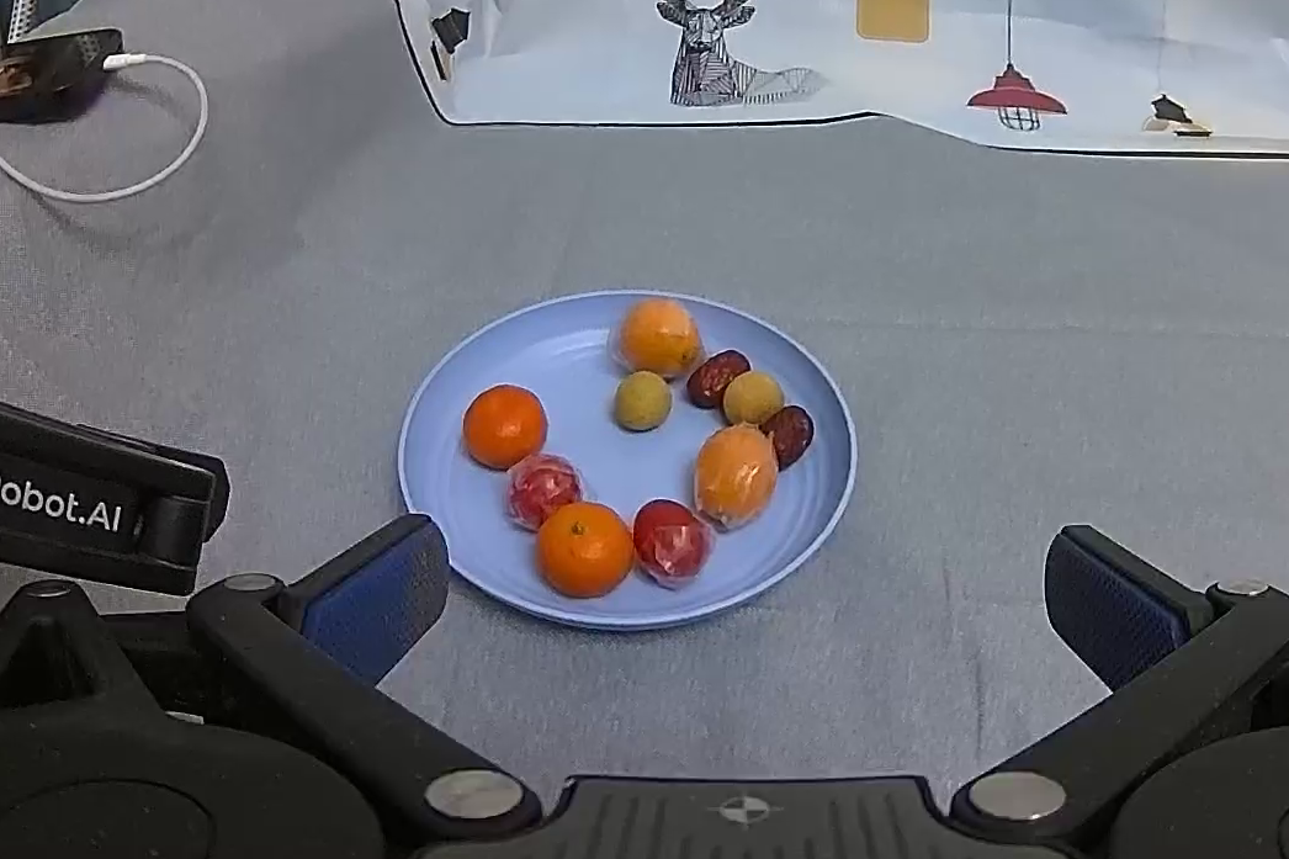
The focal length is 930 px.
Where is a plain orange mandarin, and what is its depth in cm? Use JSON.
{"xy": [505, 425], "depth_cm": 38.8}
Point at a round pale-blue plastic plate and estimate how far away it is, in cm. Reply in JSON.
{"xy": [813, 528], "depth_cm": 36.5}
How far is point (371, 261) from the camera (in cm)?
50.3
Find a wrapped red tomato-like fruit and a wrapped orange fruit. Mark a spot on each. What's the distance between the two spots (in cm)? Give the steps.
Wrapped red tomato-like fruit: at (672, 540), depth ≈ 34.3 cm
Wrapped orange fruit: at (733, 472), depth ≈ 37.3 cm
Gap in the image plane ≈ 3.1 cm
Depth gap = 37.3 - 34.3 = 3.0 cm
Straight-line distance = √(gap in the image plane² + depth gap²) = √(3.1² + 3.0²) = 4.3 cm
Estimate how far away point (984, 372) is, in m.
0.47
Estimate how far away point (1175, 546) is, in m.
0.37
